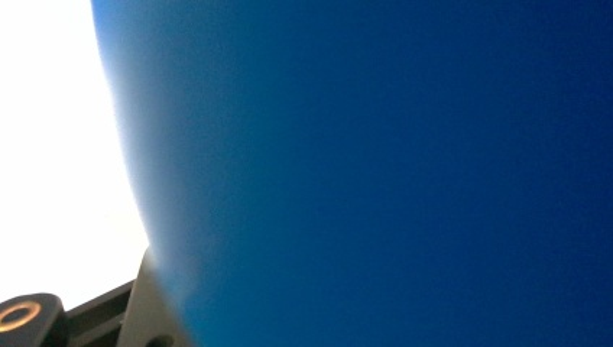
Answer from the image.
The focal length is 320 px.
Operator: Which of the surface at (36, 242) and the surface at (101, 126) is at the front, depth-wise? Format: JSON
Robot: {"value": "surface at (36, 242)"}
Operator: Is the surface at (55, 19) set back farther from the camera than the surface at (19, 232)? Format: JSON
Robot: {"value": true}
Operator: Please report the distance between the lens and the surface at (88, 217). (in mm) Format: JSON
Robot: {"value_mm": 172}
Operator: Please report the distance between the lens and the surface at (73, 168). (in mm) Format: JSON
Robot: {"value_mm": 190}
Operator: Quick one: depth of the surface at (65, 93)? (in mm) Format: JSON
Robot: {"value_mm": 227}
